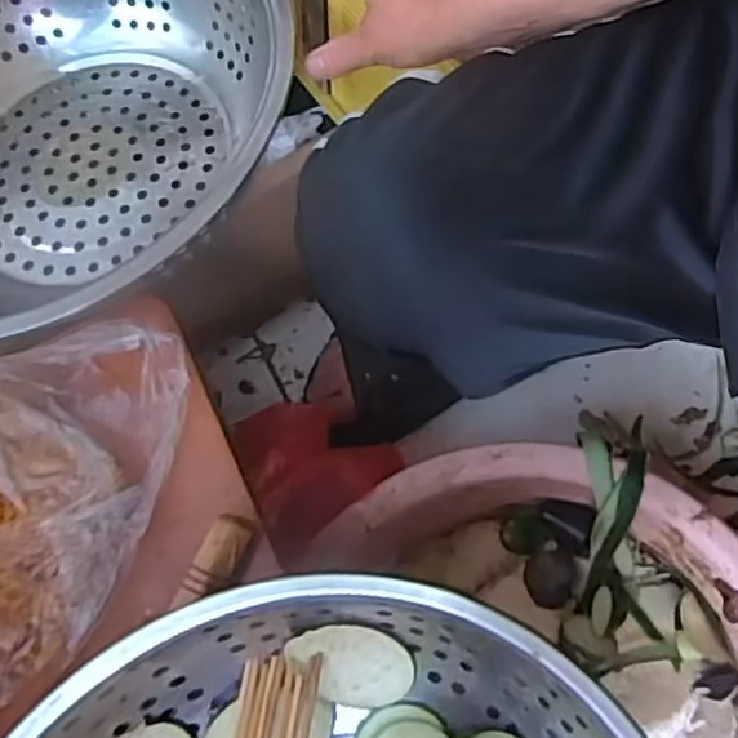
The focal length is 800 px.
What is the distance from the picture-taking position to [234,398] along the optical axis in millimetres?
807

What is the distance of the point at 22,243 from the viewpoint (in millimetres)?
623

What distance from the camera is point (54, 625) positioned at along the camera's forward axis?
1.600ft

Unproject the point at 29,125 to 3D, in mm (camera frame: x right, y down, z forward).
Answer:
(-257, -198, 652)

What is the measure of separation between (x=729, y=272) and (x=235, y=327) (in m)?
0.545

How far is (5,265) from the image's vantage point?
24.41 inches

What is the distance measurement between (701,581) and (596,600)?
0.077 m

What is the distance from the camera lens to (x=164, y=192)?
2.022 ft

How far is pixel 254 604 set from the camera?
400 millimetres

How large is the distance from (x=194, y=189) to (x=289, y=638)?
33.0cm

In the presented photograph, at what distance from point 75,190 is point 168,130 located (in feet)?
0.258

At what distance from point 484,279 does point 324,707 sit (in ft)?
0.861

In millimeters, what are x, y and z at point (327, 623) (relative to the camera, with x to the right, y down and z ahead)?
(-14, 117, 434)

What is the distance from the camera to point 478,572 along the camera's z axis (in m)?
0.657

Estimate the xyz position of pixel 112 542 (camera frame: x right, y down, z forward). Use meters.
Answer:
(-0.130, 0.084, 0.492)

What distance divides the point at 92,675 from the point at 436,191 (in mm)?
254

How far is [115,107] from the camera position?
64.7 cm

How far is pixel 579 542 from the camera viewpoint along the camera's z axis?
1.996ft
